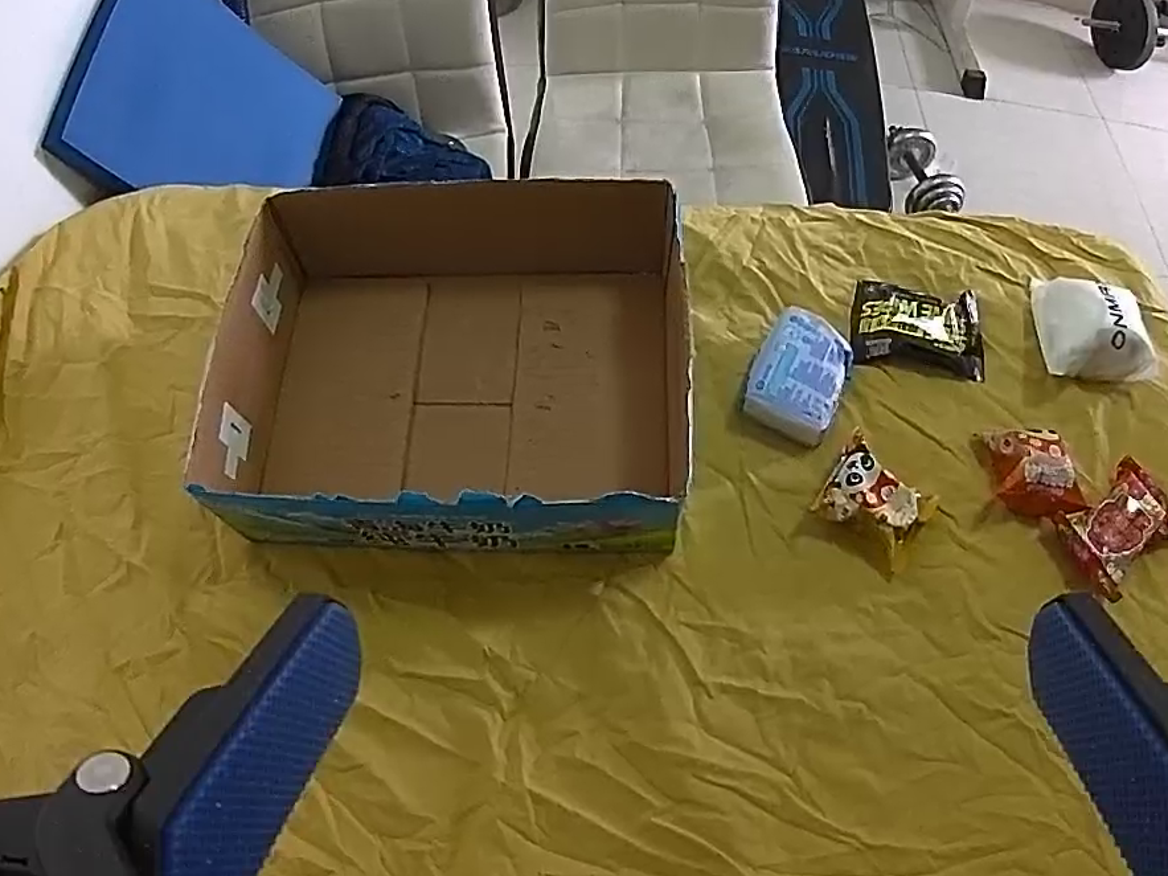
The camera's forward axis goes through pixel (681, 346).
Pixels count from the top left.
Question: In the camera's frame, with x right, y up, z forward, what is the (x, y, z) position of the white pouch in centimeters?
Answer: (34.1, 2.5, 63.0)

